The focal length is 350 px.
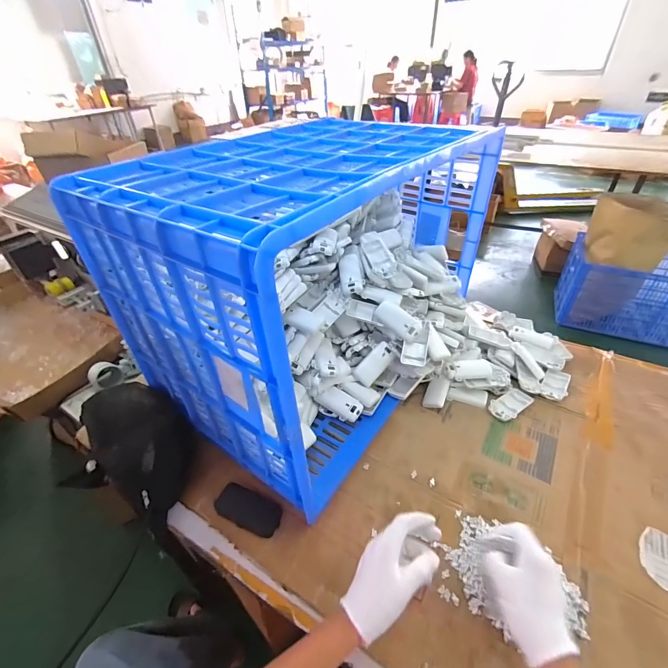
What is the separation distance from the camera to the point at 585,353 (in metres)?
0.796

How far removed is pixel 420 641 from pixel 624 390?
613 millimetres

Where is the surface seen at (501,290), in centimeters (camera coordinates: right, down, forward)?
(104.2, -26.9, 218.4)

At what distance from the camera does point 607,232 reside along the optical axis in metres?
1.584

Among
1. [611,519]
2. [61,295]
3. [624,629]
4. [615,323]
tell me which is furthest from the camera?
[615,323]

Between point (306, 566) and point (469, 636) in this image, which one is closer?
point (469, 636)

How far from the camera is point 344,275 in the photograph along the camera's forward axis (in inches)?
27.70

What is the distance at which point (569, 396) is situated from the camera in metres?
0.697

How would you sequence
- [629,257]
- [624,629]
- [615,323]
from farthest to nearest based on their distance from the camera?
[615,323] > [629,257] > [624,629]

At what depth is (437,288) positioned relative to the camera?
0.763m

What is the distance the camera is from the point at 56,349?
34.46 inches

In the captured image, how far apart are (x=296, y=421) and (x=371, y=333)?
368 millimetres

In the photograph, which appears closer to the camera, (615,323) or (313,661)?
(313,661)

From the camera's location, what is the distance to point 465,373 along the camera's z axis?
705 millimetres

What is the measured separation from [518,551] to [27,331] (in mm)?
1237

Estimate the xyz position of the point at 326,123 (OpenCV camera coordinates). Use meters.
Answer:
(-0.016, -0.462, 0.772)

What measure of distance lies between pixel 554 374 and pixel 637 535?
0.310m

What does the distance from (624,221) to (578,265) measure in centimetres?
27.0

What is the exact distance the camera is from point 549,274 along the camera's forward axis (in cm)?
211.2

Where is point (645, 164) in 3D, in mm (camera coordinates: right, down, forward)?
(1464, -798, 1651)

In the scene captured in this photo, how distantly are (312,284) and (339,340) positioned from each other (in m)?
0.128

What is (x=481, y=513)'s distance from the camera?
54.0cm

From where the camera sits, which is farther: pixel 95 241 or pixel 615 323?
pixel 615 323
